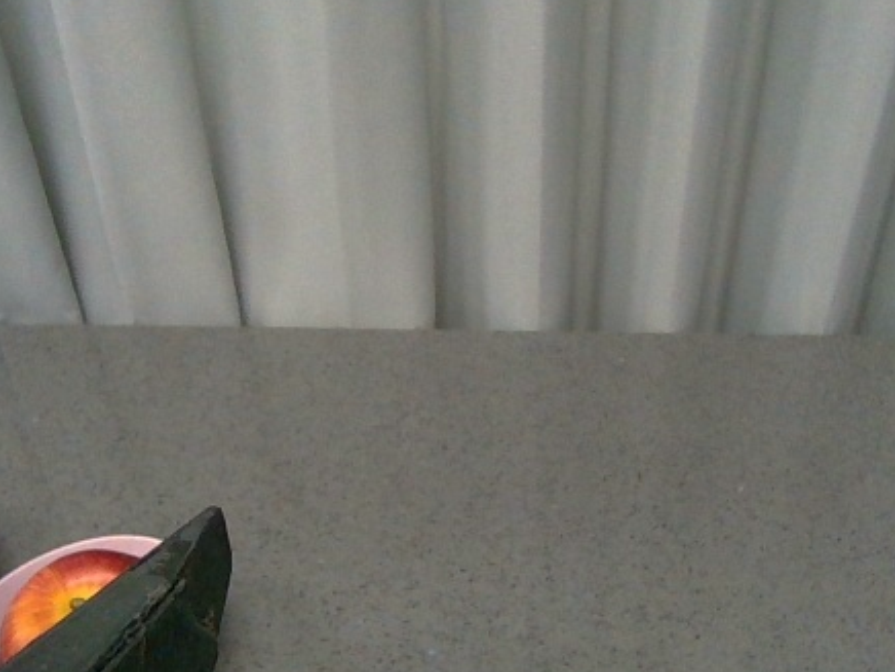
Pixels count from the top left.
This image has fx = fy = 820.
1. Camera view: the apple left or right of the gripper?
Left
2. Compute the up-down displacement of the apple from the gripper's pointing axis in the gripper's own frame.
Down: 22.2 centimeters
